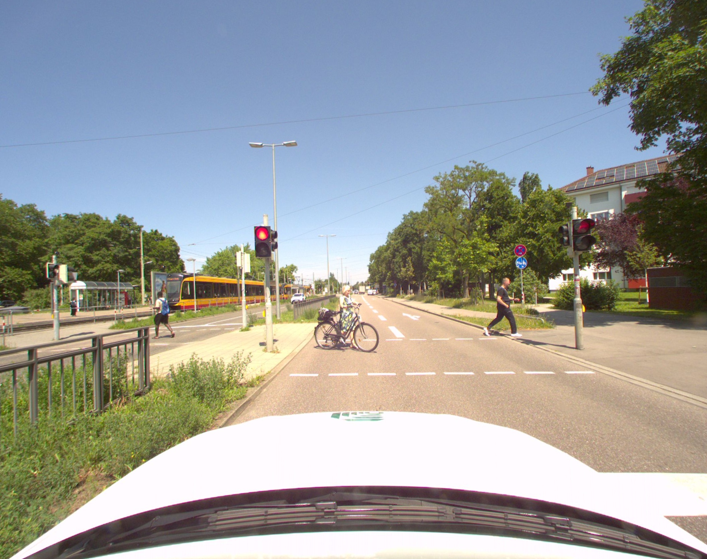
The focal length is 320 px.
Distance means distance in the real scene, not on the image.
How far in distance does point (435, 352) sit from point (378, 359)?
1589 millimetres

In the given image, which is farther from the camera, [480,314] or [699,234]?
[480,314]

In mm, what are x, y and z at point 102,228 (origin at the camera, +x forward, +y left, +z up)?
(52470, 40530, 8089)

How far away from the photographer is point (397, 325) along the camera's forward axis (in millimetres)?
13549

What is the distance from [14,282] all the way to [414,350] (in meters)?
81.3

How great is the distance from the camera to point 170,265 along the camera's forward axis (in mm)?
68942

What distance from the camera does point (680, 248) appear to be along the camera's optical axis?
1141cm

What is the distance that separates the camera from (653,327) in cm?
999

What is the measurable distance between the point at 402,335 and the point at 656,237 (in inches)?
448

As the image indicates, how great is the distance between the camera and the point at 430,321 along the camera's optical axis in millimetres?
15174

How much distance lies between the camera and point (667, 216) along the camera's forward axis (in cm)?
1153

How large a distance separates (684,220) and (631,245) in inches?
711

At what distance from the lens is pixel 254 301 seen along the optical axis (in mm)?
45040

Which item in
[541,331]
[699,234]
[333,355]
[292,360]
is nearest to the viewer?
[292,360]

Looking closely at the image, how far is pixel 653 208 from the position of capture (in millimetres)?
12765

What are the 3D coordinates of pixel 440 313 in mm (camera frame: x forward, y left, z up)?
(18418, -4962, -1931)

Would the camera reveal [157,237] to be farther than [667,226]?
Yes

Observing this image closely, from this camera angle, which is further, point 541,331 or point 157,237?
point 157,237

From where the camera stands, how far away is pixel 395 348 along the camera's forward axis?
332 inches

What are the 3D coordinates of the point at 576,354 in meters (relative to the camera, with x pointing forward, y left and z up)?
(7.11, -4.92, -1.64)

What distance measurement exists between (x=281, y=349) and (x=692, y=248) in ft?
47.1

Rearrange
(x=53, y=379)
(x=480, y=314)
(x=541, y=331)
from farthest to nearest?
1. (x=480, y=314)
2. (x=541, y=331)
3. (x=53, y=379)

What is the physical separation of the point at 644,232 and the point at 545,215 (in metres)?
14.9
